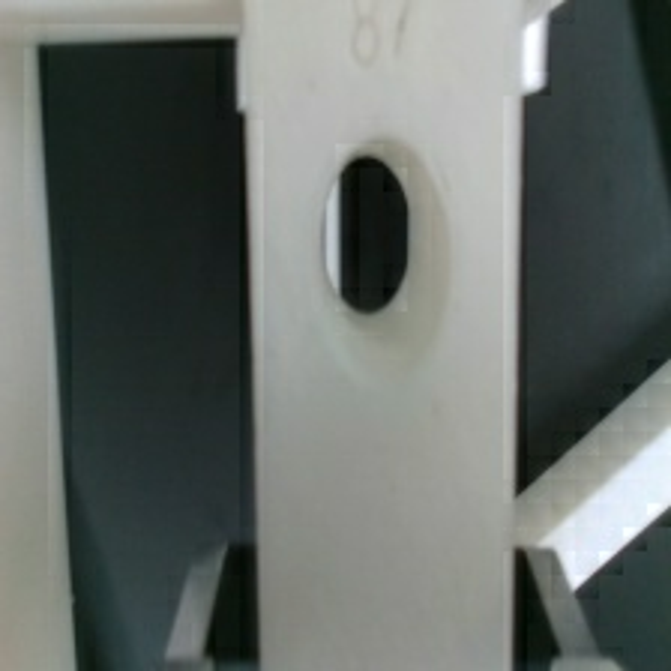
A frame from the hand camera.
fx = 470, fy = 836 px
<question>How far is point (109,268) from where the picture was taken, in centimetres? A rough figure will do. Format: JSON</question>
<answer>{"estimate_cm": 23}</answer>
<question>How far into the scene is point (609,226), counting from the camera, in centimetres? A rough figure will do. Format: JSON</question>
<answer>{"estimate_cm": 23}</answer>
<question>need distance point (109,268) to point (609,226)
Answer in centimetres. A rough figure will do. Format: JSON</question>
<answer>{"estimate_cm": 24}</answer>
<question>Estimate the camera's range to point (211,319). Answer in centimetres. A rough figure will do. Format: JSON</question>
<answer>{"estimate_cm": 23}</answer>
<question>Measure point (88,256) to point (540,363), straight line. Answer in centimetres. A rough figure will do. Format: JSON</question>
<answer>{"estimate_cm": 22}</answer>
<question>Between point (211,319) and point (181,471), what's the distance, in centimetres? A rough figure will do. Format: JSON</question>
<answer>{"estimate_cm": 5}</answer>
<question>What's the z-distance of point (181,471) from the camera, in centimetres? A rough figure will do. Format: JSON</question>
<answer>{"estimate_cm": 24}</answer>
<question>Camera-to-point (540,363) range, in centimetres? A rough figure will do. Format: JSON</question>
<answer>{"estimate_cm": 24}</answer>
